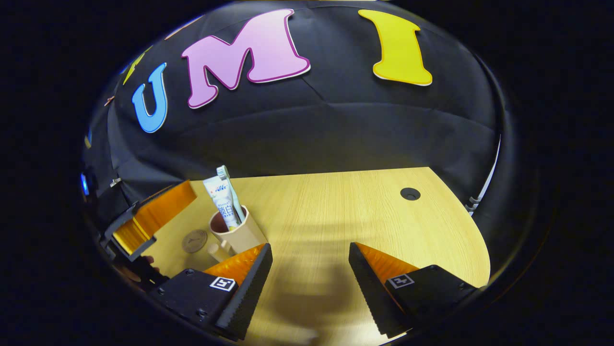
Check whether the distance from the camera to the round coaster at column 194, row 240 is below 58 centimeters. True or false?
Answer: True.
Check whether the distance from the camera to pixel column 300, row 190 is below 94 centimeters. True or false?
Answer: True.
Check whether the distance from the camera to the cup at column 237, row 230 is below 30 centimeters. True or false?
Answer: True.
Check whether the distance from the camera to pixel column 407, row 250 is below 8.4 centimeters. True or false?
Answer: False.
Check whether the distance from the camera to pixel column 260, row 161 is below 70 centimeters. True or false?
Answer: True.
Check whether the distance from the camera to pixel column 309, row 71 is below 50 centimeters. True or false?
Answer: True.
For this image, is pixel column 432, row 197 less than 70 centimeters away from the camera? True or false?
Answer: True.
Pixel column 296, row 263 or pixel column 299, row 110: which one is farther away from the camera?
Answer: Pixel column 299, row 110.
